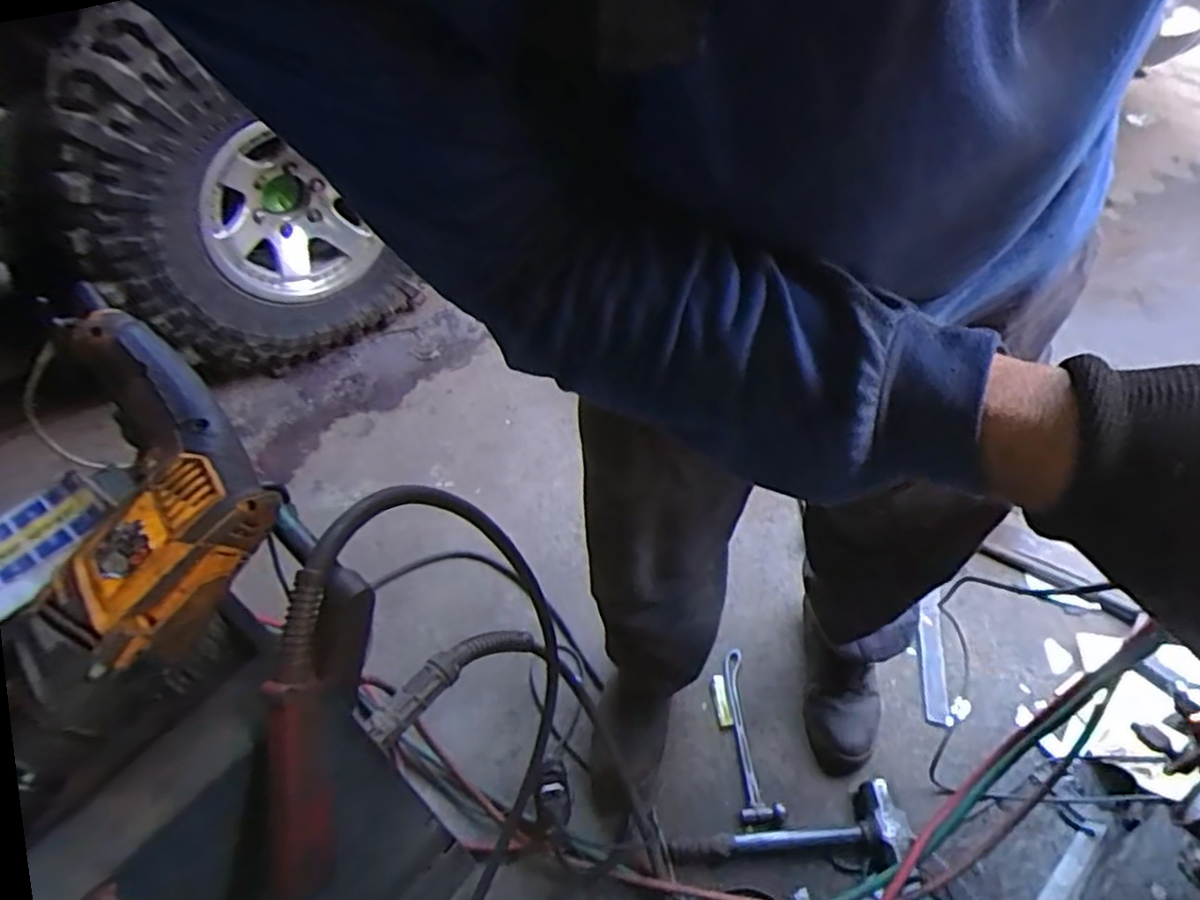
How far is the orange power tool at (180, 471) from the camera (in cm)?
44.1
